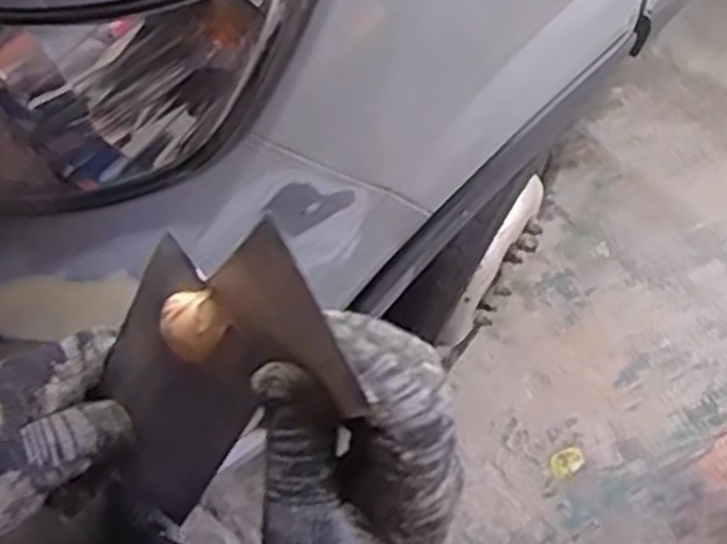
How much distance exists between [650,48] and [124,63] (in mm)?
1733

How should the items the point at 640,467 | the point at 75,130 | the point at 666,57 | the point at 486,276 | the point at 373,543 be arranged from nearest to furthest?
the point at 373,543 → the point at 75,130 → the point at 486,276 → the point at 640,467 → the point at 666,57

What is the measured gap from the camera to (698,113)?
74.38 inches

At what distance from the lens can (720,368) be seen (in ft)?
5.49

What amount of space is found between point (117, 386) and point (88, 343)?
2.6cm

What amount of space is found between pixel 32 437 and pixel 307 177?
29.0cm

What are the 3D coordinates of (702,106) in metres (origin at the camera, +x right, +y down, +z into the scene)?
(0.761, -0.372, 1.905)

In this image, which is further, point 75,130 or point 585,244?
point 585,244

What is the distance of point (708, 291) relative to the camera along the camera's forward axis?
1.73 meters

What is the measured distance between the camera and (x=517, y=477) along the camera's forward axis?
155.4cm

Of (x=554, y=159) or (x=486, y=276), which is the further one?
(x=554, y=159)

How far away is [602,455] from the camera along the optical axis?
5.214ft

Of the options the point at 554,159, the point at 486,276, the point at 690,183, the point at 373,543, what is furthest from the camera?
the point at 690,183

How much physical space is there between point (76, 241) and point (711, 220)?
153.0 centimetres

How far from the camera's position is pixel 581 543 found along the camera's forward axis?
1.53 metres

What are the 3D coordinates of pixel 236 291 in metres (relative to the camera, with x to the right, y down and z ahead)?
(-0.055, 0.008, 0.369)

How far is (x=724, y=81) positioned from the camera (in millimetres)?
1966

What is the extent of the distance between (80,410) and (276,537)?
4.72 inches

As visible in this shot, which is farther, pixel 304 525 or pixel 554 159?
pixel 554 159

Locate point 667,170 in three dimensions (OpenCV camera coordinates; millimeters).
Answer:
(649, -216, 1813)

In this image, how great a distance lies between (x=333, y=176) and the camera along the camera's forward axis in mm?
634

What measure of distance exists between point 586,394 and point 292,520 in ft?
4.58

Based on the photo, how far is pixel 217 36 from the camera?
564mm
